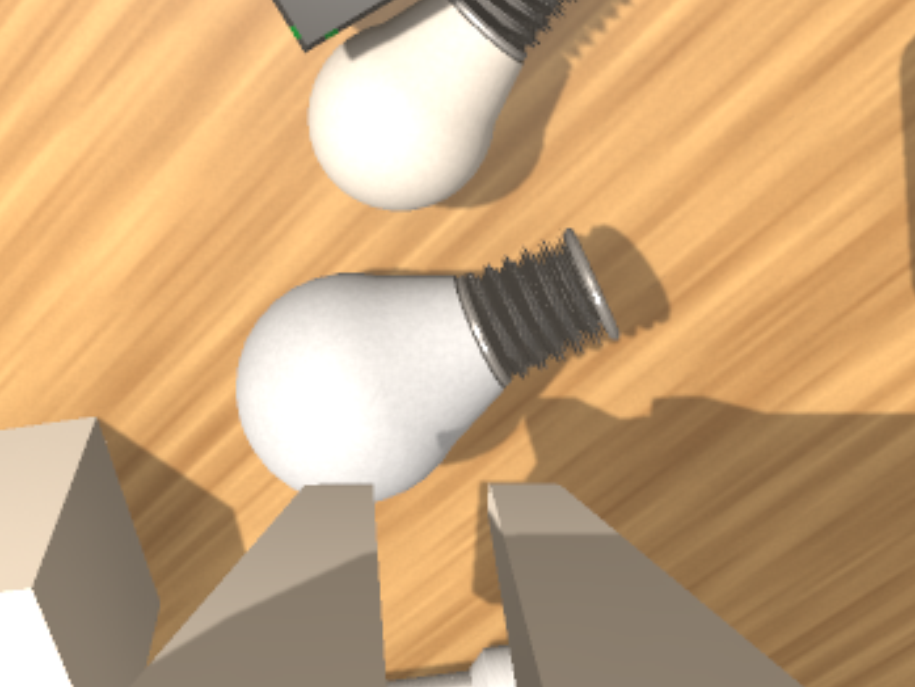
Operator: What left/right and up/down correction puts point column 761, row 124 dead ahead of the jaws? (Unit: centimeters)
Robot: 4.9 to the right; 2.3 up
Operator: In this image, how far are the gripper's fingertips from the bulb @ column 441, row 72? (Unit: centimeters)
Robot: 5.0
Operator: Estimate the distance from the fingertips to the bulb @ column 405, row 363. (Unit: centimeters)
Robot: 2.8
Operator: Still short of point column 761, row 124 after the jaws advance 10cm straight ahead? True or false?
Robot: false
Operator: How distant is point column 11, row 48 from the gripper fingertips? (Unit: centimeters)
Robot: 8.6
